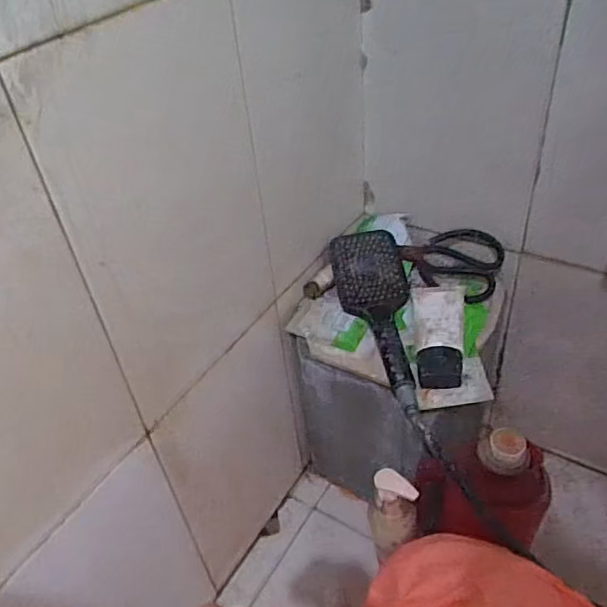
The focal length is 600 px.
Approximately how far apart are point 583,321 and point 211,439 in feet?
2.09

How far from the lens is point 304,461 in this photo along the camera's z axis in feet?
3.31

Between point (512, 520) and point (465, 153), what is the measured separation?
1.529 ft

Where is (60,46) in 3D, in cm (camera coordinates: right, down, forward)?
(-17.2, -18.2, 42.1)

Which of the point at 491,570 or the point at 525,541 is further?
the point at 525,541

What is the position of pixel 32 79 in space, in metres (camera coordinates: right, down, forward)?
(-0.187, -0.155, 0.412)

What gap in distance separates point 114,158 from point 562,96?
500mm

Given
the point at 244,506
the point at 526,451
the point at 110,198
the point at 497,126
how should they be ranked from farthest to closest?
the point at 244,506 > the point at 497,126 > the point at 526,451 > the point at 110,198

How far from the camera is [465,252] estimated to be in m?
0.83

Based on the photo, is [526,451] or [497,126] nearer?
[526,451]

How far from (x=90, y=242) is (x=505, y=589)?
456 mm

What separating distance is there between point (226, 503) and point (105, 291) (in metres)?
0.41

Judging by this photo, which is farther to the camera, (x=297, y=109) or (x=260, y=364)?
(x=260, y=364)

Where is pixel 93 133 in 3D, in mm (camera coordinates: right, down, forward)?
(-165, -134, 468)

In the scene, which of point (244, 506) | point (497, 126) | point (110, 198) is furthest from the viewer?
point (244, 506)

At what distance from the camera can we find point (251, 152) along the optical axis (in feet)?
2.13

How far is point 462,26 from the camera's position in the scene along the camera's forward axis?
723mm

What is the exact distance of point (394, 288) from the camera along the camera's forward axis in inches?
30.94

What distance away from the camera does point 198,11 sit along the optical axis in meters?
0.53

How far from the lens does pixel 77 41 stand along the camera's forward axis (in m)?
0.43

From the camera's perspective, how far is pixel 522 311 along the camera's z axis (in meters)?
0.87

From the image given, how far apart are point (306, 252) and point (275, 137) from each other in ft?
0.60

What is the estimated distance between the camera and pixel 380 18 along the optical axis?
0.77m
